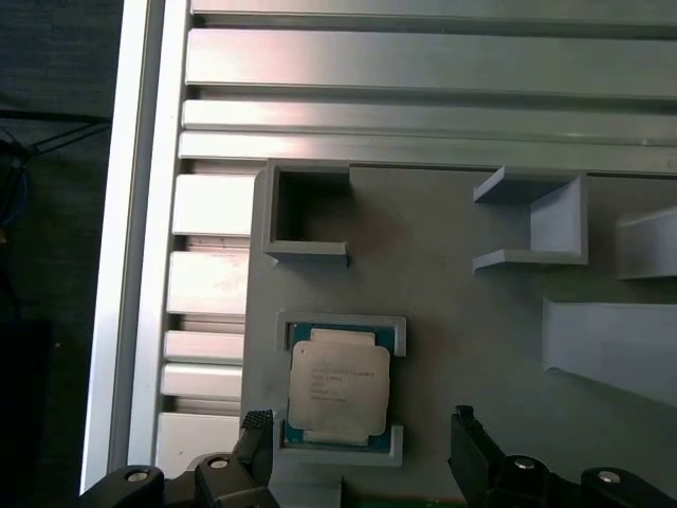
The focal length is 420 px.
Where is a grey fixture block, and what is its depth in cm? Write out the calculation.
Location: (647, 235)
Endpoints: (646, 214), (646, 277)
Size in the image = 277 - 214 = 63 px
Physical size ≈ 2.8 cm
Depth = focal length * physical size / size in the image = 420 * 2.8 / 63 = 18.7 cm
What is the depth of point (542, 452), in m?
0.192
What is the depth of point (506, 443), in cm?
19.3
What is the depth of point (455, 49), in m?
0.217
